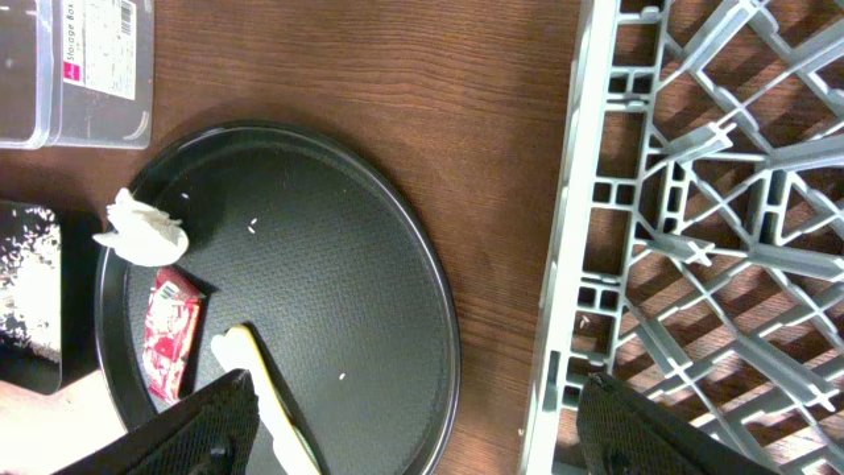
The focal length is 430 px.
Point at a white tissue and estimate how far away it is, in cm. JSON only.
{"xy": [148, 242], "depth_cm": 35.9}
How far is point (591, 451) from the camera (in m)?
0.090
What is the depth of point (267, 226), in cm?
36.6
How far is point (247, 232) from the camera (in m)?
0.373
